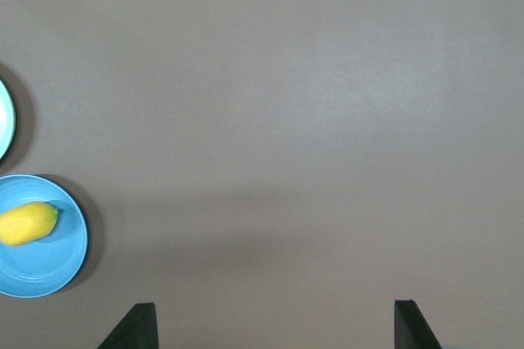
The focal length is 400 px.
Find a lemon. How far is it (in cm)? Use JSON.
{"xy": [24, 222], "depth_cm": 58.7}
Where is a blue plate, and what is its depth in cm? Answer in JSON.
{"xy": [44, 268], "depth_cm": 65.5}
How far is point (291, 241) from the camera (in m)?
0.657
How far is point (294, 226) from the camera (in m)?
0.655
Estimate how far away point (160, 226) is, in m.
0.657
